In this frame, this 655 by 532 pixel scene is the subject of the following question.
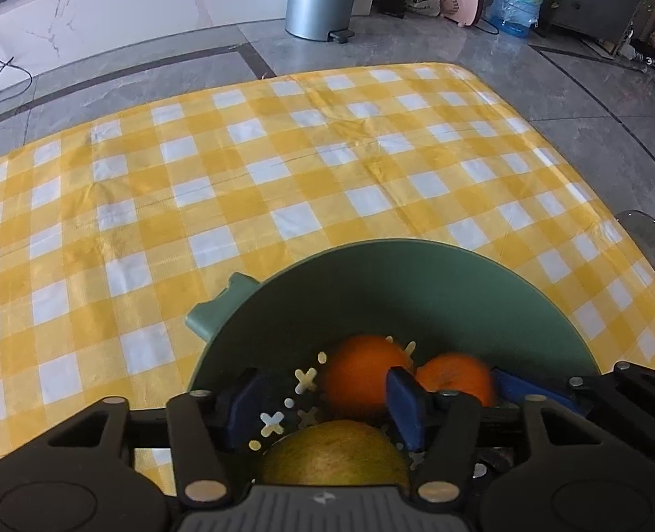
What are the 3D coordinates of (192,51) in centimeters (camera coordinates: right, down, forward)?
(-47.1, -75.9, 119.3)

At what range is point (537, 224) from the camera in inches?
12.91

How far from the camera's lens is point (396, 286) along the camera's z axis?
0.664ft

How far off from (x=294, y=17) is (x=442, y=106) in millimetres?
1176

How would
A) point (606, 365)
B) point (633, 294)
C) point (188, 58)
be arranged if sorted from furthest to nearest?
point (188, 58) → point (633, 294) → point (606, 365)

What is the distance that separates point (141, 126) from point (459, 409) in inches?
14.11

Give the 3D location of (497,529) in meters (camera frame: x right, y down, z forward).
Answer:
(0.026, 0.040, 0.047)

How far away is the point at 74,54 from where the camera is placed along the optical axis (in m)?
1.093

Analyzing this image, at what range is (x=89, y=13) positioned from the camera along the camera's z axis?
3.287 ft

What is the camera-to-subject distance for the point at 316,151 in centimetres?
33.4

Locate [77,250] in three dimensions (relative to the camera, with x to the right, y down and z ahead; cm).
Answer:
(-18.2, -1.3, 24.8)

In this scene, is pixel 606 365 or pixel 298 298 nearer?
pixel 298 298

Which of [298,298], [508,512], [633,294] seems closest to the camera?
[508,512]

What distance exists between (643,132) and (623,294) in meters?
2.055

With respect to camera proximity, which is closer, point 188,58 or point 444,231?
point 444,231

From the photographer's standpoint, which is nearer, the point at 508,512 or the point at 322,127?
the point at 508,512

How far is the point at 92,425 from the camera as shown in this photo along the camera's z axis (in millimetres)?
77

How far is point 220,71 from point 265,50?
0.712ft

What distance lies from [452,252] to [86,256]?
0.789 ft

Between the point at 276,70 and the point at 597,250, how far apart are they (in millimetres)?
1126

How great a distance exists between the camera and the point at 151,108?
0.345 m

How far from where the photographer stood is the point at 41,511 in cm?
4.3

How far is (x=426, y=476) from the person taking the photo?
63 mm
